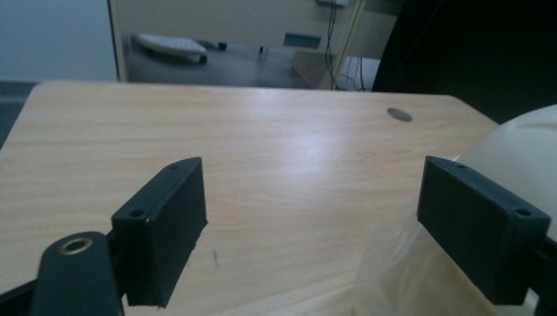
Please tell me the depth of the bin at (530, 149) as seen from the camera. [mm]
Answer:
114 millimetres from the camera.
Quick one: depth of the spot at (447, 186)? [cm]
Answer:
It's about 8.6 centimetres away.
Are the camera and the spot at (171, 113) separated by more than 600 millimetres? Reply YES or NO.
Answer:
NO
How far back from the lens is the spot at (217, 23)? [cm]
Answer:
Its depth is about 134.6 centimetres.
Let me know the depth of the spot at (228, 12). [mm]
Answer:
It's roughly 1332 millimetres from the lens.
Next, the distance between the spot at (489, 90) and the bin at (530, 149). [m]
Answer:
It comes to 1.187 metres.
